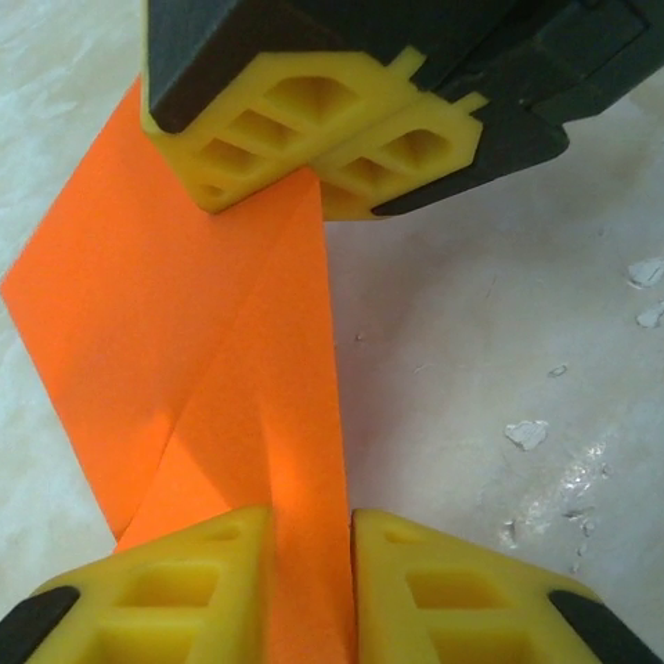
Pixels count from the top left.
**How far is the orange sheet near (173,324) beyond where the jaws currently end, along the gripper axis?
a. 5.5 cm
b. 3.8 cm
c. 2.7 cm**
b

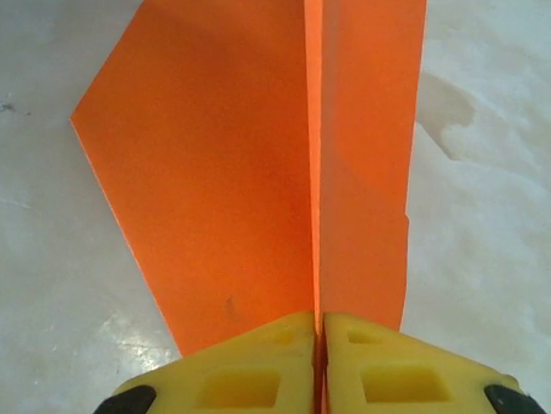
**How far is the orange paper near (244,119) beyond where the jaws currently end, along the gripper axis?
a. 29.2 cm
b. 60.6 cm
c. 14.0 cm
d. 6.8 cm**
d

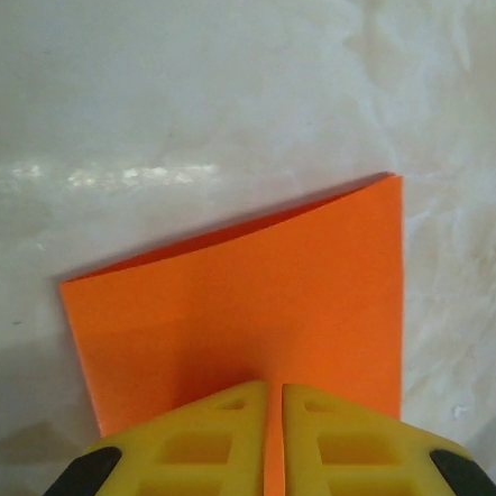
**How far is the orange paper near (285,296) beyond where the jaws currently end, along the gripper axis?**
2.0 cm

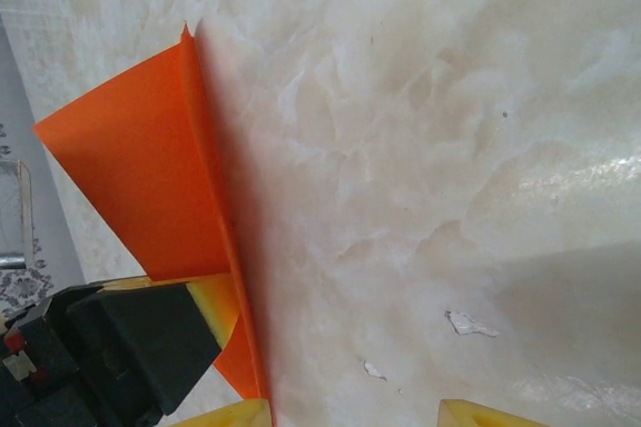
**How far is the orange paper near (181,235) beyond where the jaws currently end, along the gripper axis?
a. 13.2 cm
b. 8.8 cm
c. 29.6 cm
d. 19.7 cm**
a

